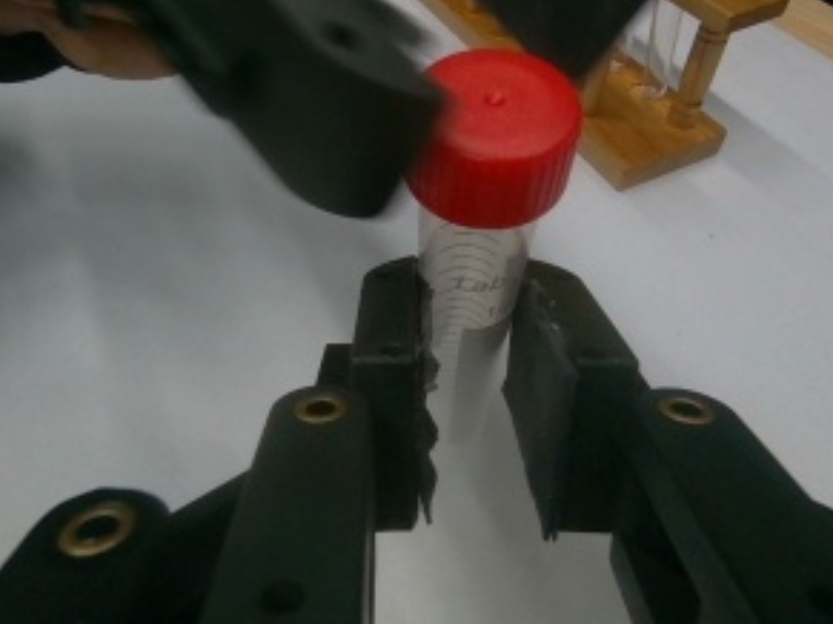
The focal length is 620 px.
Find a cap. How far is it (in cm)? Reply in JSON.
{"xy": [488, 173], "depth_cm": 6.2}
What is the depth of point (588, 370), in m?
0.074
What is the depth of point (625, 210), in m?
0.304
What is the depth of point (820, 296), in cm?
27.1
